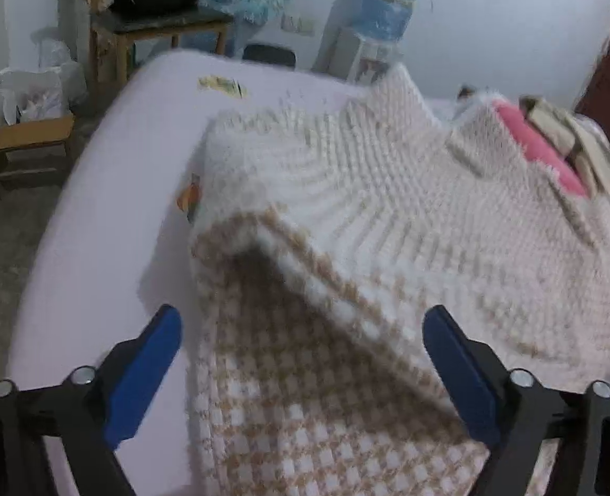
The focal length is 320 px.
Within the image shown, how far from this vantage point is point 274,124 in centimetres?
27.1

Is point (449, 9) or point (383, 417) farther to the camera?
point (449, 9)

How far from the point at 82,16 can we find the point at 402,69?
1386mm

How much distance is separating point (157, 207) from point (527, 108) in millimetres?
676

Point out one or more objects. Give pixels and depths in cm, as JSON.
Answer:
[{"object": "pink cover", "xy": [535, 143], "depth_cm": 44.2}, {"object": "pale bed", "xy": [129, 143], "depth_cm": 23.0}, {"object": "checked knit garment", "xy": [377, 206], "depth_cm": 24.4}]

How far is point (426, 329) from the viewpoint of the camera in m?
0.10

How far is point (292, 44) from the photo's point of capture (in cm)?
137.3

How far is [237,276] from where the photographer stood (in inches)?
6.44

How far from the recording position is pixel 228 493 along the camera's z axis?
10.8 cm

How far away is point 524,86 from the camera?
159.6 centimetres

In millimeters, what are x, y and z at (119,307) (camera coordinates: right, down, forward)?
(-99, 34, 152)

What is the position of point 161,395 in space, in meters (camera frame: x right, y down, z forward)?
(-0.068, 0.072, 0.134)

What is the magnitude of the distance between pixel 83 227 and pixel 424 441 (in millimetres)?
232

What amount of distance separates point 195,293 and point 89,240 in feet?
0.26

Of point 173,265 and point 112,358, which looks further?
point 173,265

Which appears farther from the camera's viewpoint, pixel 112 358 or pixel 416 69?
pixel 416 69

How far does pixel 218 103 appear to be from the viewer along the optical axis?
0.987 ft

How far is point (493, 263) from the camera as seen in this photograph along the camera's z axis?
0.24m
